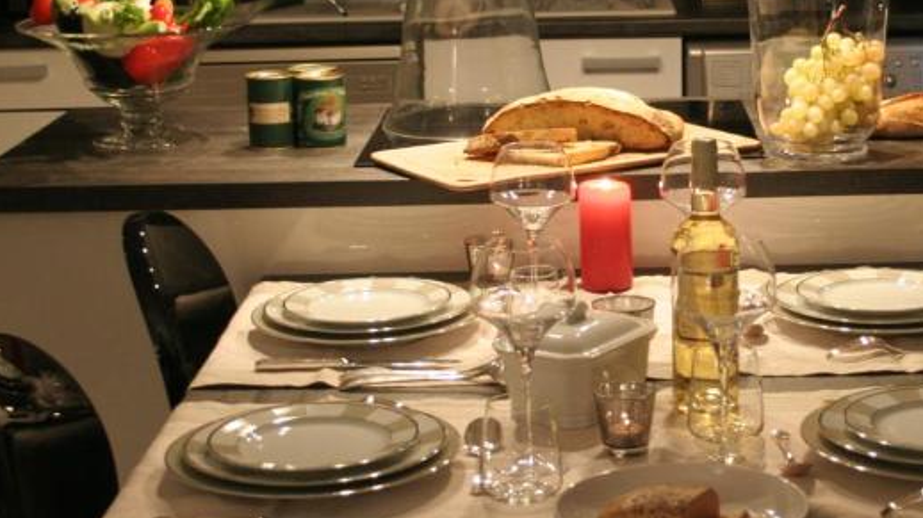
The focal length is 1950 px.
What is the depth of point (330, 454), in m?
1.929
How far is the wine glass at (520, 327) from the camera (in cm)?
199.8
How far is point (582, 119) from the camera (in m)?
2.738
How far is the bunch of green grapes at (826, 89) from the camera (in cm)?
267.2
